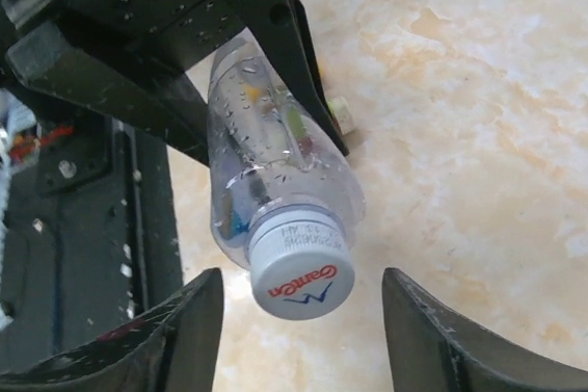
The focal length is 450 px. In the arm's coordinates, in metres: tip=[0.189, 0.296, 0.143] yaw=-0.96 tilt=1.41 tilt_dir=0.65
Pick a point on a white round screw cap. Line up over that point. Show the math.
White round screw cap: pixel (302, 268)
Where the gripper would land: (304, 279)
Error right in the image: about 0.005 m
Error up in the image: about -0.006 m, after correcting for the viewing angle (in raw pixels, the point is above the landing spot)
Image right, in the arm's axes = (cos(yaw), sin(yaw)) = (cos(-0.96), sin(-0.96)) = (0.574, -0.819)
Image up, in the arm's axes = (-sin(yaw), cos(yaw)) = (0.819, 0.574)
Move = error right * image right + error up * image up = 0.005 * (0.574, -0.819) + (-0.006) * (0.819, 0.574) = (-0.002, -0.008) m
Goal = tip + move = (0.189, 0.296) + (-0.002, -0.008) = (0.187, 0.288) m
Distance to move = sqrt((-0.002)^2 + (-0.008)^2) = 0.008 m
Lined up to begin with (within 0.02 m)? 0.008 < 0.02, so yes
